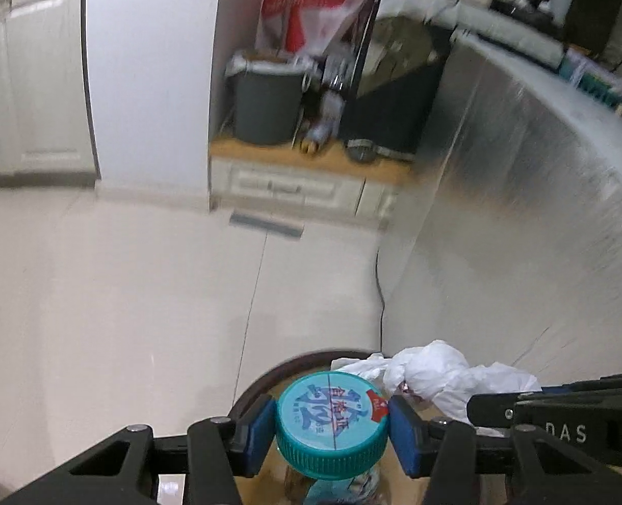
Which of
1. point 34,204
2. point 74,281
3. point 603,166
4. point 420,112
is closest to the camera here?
point 603,166

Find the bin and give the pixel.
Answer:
(257, 392)

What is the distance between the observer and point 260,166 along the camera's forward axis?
1.177m

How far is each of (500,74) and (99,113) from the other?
113.1 centimetres

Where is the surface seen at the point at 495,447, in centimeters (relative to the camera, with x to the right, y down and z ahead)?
(4.8, 5.0, 8.1)

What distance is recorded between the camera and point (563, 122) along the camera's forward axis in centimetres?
35.0

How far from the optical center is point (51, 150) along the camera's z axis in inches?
45.34

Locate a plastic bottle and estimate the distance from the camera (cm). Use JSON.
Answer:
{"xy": [333, 420], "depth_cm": 12.6}

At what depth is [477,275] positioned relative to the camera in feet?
1.672

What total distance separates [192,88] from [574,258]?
3.394 feet

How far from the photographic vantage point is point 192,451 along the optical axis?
0.264 feet

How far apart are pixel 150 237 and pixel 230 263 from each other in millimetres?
293

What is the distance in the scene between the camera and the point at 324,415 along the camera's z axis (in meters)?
0.129

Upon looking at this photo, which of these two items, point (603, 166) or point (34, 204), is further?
point (34, 204)

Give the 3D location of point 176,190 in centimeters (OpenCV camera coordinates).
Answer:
(-45.8, -22.2, 123.8)

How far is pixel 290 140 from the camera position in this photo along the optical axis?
118.9 cm

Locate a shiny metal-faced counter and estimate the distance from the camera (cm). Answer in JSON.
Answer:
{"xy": [536, 228], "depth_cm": 37.9}

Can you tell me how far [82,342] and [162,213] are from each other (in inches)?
21.50

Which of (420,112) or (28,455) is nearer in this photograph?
(28,455)

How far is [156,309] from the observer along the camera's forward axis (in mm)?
961
